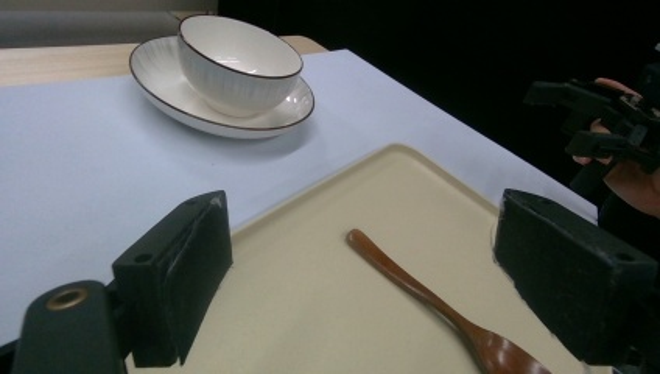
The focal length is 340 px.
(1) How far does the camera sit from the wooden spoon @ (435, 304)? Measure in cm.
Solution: 25 cm
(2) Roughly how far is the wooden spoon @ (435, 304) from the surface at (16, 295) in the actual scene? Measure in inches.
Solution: 10 in
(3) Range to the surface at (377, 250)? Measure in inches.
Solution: 11 in
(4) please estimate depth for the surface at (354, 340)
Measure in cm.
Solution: 22 cm
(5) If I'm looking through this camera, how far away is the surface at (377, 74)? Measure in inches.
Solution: 24 in
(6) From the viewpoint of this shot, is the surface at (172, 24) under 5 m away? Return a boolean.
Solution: True
